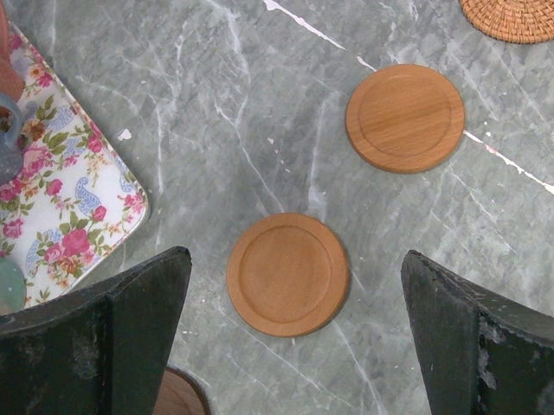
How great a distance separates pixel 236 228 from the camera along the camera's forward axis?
0.298 m

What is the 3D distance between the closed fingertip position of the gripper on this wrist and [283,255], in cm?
12.9

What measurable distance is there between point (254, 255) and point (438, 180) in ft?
0.487

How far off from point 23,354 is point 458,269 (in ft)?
0.822

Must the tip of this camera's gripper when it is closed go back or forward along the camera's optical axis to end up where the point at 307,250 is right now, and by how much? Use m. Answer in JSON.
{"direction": "forward", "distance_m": 0.124}

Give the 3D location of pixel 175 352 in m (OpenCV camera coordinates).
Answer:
(-0.076, 0.109, 0.287)

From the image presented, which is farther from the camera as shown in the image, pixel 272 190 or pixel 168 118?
pixel 168 118

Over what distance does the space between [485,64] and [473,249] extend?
148mm

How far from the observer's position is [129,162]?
33.8 centimetres

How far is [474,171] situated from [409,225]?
6.3 centimetres

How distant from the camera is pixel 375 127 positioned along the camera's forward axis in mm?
284

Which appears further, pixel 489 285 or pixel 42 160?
pixel 42 160

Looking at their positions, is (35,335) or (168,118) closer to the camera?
(35,335)

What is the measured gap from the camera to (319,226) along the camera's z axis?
0.900 feet

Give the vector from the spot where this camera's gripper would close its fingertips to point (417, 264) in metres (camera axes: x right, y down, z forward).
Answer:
(0.041, 0.001, -0.026)

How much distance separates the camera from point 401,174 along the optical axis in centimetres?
27.6

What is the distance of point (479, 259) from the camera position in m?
0.248

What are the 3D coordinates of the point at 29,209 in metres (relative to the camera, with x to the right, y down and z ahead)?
(-0.216, 0.002, 0.346)

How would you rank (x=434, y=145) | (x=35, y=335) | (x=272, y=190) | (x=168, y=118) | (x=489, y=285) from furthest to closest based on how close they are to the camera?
(x=168, y=118), (x=272, y=190), (x=434, y=145), (x=489, y=285), (x=35, y=335)

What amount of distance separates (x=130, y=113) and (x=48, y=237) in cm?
12.8

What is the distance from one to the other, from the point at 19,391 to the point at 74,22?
0.427 metres

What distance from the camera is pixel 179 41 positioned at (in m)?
0.358

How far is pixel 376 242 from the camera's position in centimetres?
26.9

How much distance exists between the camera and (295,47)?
1.070ft

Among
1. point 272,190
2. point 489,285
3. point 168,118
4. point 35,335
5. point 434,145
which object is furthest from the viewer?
point 168,118

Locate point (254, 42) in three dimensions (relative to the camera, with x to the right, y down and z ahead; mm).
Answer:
(-20, -148, 338)

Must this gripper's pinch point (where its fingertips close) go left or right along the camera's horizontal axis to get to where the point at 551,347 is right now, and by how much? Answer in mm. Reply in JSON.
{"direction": "right", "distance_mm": 35}
